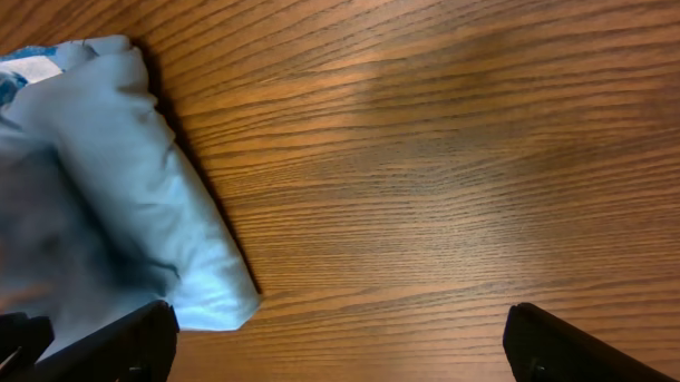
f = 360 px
In this photo, of the shirt seen at 133,191 and the spot at pixel 93,372, the one closer to the camera is the spot at pixel 93,372.
The nearer to the camera, of the spot at pixel 9,61 and the spot at pixel 266,345, is the spot at pixel 9,61.
The additional distance from the camera to the spot at pixel 124,261, beyond the spot at pixel 221,23, is six centimetres.
Between the shirt seen at 133,191 and the spot at pixel 226,108, the distance is nine centimetres.
